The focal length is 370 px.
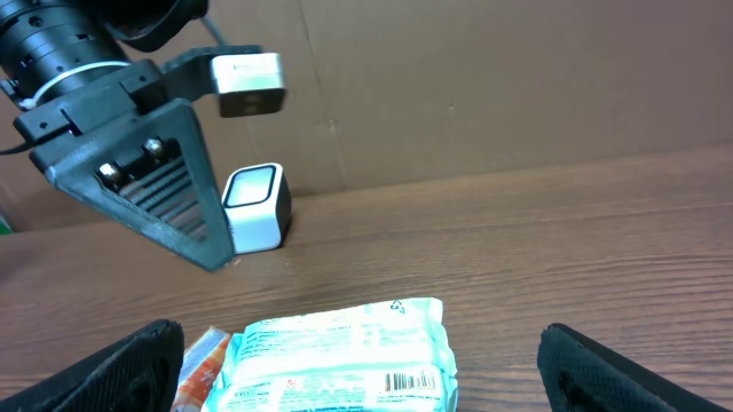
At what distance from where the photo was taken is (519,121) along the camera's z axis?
0.56 m

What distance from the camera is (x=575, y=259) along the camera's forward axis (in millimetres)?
375

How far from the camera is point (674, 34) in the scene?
1.567 feet

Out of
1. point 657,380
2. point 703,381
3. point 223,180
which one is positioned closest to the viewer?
point 657,380

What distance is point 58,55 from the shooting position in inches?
7.27

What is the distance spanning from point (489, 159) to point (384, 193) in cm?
17.7

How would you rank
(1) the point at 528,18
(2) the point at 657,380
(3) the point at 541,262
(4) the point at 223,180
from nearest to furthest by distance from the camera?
(2) the point at 657,380
(3) the point at 541,262
(1) the point at 528,18
(4) the point at 223,180

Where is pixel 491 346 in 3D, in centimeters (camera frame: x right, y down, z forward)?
(10.5, 11.6, 30.2)

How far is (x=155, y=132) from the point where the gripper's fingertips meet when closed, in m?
0.13

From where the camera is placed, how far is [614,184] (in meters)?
0.49

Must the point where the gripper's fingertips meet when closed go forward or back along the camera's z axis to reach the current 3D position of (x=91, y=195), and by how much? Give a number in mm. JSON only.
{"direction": "forward", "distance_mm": 56}

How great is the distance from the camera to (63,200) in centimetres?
79.8

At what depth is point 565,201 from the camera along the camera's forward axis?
0.47 m

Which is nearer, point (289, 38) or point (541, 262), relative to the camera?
point (541, 262)

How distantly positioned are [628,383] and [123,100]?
203 millimetres

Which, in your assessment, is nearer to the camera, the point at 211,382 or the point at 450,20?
the point at 211,382

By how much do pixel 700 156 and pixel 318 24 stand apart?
56.8 centimetres

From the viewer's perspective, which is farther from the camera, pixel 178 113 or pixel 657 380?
pixel 178 113

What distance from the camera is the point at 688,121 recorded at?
1.707ft

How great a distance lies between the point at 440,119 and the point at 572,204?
0.22 metres

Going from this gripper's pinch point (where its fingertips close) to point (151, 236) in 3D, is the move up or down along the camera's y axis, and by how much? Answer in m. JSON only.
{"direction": "up", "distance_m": 0.021}

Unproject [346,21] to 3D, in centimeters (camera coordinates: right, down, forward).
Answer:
(-2.4, -26.5, 53.5)

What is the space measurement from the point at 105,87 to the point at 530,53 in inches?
20.41

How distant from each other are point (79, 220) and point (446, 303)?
84.4 centimetres

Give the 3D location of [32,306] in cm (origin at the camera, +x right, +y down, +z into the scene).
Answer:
(-46.5, 14.3, 51.7)

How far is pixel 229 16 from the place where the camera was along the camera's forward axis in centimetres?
55.8

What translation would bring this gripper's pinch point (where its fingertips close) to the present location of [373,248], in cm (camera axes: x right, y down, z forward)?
(1.4, 2.1, 37.5)
